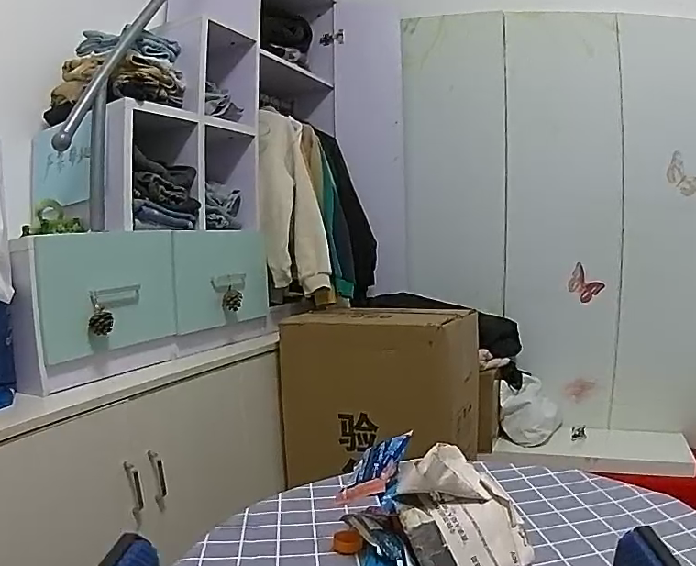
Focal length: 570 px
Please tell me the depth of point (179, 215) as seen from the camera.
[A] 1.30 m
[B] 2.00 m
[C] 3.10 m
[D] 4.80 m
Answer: [A] 1.30 m
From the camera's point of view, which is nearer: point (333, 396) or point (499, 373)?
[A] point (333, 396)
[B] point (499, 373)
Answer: [A] point (333, 396)
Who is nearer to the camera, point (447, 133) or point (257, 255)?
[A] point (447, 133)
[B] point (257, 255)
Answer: [B] point (257, 255)
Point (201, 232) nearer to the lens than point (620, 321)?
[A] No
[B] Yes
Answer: [B] Yes
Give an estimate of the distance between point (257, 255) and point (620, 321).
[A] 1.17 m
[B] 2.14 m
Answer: [A] 1.17 m
